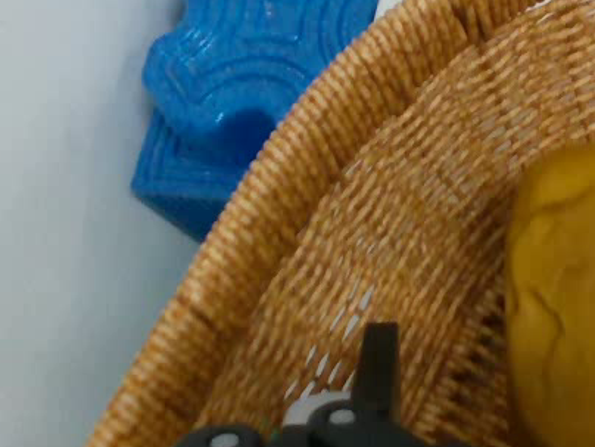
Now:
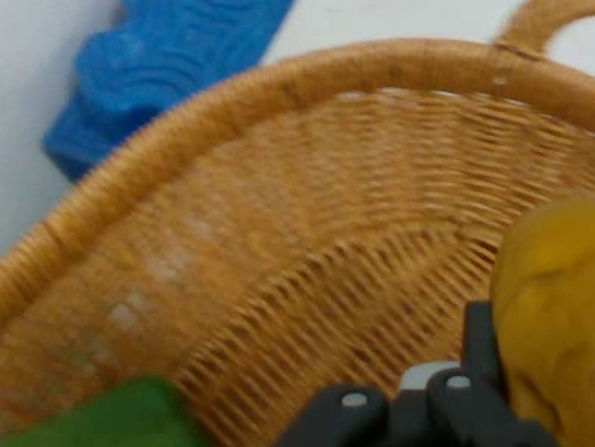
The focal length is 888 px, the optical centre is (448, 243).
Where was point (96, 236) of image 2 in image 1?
[251, 297]
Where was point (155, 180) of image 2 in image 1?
[310, 196]
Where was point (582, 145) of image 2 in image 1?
out of view
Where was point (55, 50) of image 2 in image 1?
[116, 73]
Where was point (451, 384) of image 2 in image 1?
on the gripper
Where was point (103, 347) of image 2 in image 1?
hidden
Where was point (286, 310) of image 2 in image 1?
hidden
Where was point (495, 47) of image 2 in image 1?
out of view
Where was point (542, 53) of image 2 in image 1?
out of view
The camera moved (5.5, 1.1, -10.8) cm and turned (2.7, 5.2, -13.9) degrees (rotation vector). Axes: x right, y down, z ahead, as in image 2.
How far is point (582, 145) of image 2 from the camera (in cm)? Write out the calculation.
Match in image 1: out of view, so can't triangulate
Depth ~ 34.4 cm
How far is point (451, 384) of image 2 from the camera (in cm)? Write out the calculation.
Match in image 1: it moves with the camera, so can't triangulate
Depth ~ 14.4 cm
